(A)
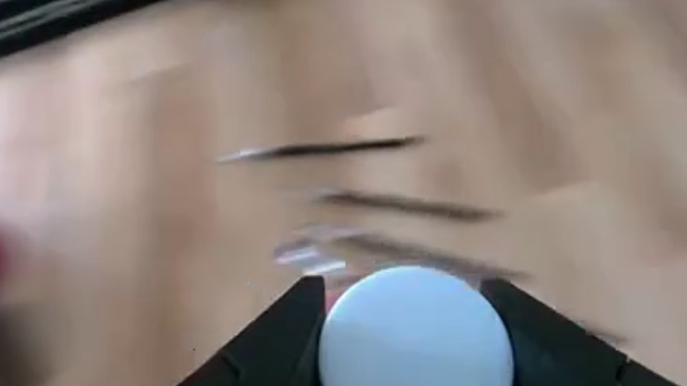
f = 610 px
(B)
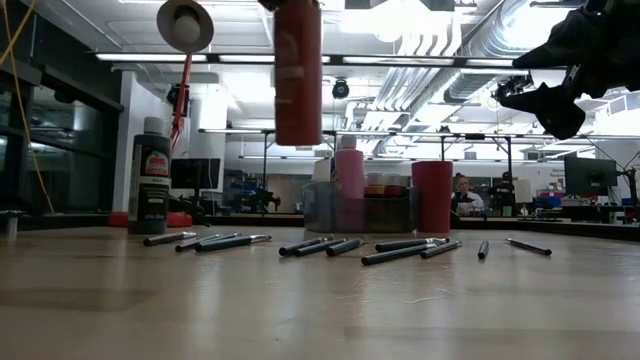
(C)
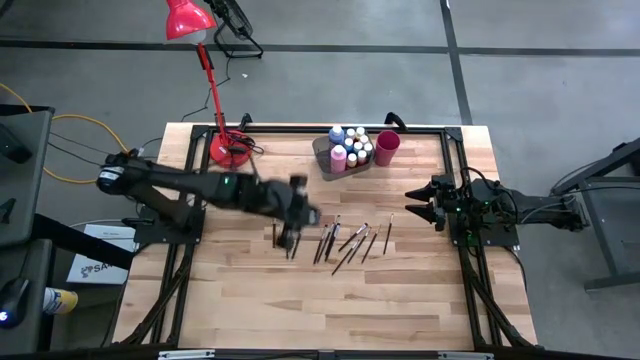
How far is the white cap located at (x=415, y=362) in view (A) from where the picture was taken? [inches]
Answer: The camera is 3.2 in from the white cap located at (x=415, y=362) in view (A).
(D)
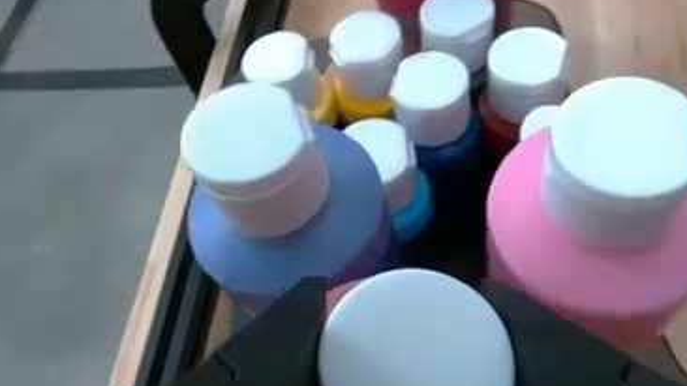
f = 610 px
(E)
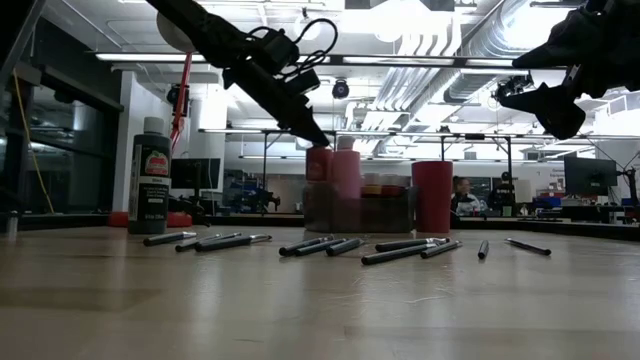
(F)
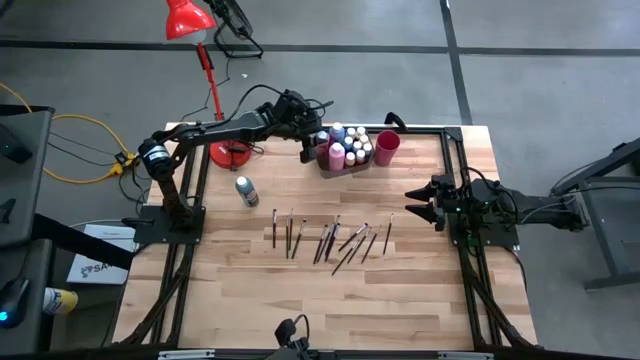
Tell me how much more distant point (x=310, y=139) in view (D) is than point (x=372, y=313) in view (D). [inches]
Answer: Roughly 1.4 in.
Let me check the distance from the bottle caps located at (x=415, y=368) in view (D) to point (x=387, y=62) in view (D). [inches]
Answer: That's roughly 6.1 in.
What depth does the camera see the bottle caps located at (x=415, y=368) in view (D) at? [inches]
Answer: It's 3.3 in away.
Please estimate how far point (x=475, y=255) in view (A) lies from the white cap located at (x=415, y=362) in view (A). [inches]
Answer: Best guess: 11.5 in.
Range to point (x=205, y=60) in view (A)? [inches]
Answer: Somewhere near 20.1 in.
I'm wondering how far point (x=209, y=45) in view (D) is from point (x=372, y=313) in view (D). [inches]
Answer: About 14.0 in, straight-line.
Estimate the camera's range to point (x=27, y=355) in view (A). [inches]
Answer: Maybe 15.9 in.
